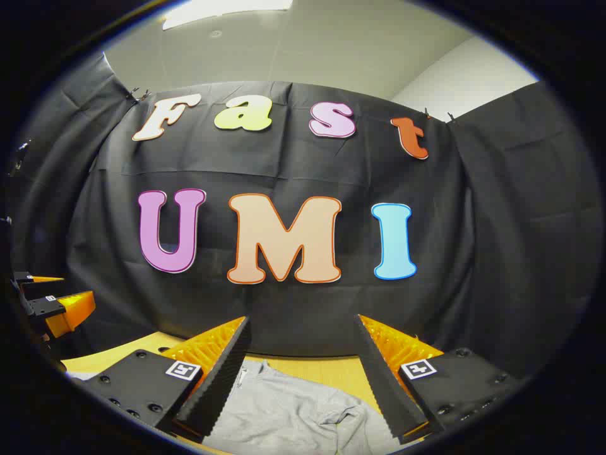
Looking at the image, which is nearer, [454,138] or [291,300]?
[291,300]

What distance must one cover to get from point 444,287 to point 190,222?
995 millimetres

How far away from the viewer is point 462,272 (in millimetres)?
648

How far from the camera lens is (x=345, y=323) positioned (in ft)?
2.001

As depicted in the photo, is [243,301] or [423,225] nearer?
[243,301]

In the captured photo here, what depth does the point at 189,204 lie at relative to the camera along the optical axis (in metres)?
0.615

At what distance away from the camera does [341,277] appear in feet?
2.123

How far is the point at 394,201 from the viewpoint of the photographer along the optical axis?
0.732m

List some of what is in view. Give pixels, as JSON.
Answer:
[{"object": "cloth", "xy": [290, 411]}]

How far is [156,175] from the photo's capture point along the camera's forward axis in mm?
587

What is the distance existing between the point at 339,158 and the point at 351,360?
0.868 m

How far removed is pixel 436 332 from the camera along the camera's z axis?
1.987ft

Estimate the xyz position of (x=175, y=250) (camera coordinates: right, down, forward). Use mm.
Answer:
(-437, 87, 593)

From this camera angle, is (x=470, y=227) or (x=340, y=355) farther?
(x=470, y=227)

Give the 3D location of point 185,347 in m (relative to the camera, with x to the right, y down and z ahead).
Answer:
(-0.066, 0.075, 0.079)

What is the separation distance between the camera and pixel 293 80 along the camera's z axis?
1678 mm

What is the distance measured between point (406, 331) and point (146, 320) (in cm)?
101.1

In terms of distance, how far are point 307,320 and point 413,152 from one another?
93.4cm
